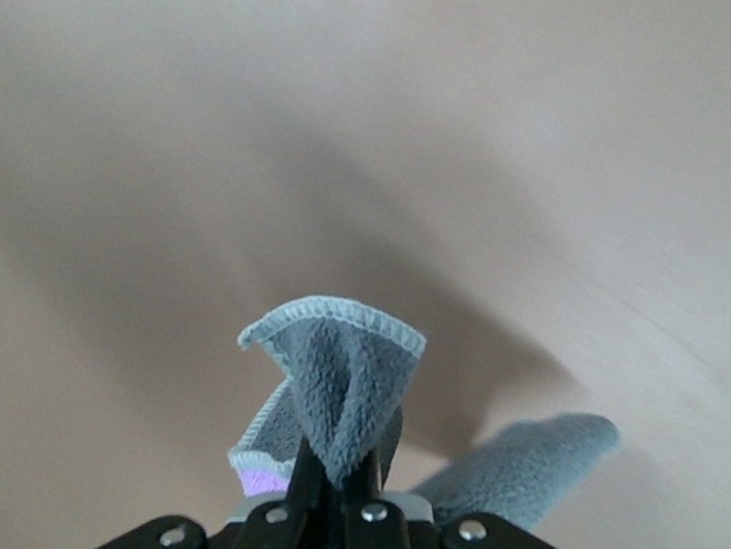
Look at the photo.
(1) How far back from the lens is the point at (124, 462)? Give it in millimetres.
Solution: From the lens, the point at (124, 462) is about 426 millimetres away.
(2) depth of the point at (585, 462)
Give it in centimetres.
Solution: The range from the camera to the point at (585, 462) is 30.7 centimetres.
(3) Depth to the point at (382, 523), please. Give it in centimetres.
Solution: In camera coordinates, the point at (382, 523) has a depth of 11.5 centimetres.
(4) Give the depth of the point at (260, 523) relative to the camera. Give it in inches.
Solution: From the lens, the point at (260, 523) is about 4.6 inches away.
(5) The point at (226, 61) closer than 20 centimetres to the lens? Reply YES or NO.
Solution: NO
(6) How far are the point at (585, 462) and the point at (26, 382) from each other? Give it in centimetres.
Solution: The distance from the point at (585, 462) to the point at (26, 382) is 38.7 centimetres.
